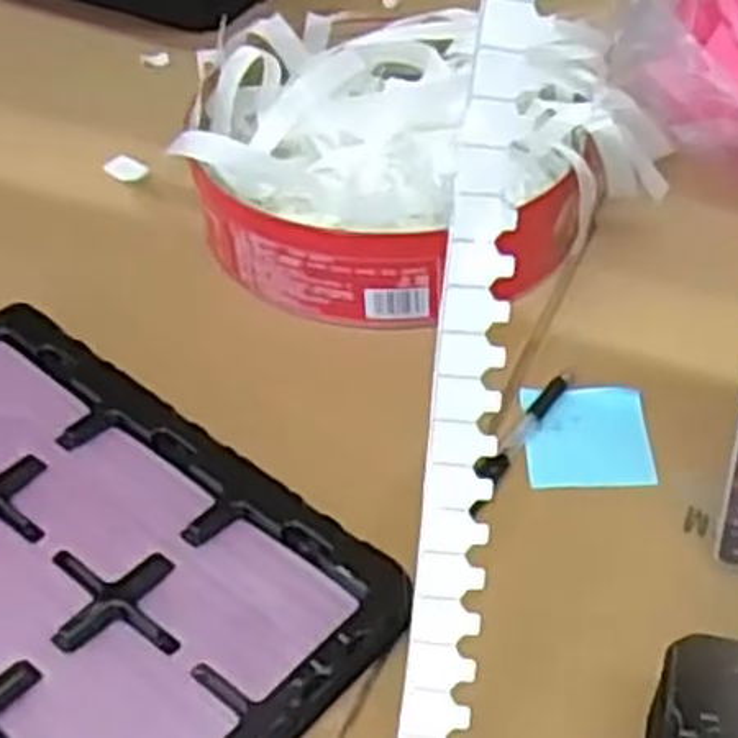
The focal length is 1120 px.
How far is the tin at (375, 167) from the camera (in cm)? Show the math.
Endpoints: (173, 154), (670, 144)
Physical size ≈ 35.2 cm
Apparent size = √((670 − 173)² + (154 − 144)²) = 497 px
Distance from the camera = focal length × physical size ÷ apparent size = 1120 × 35.2 ÷ 497 = 79.3 cm
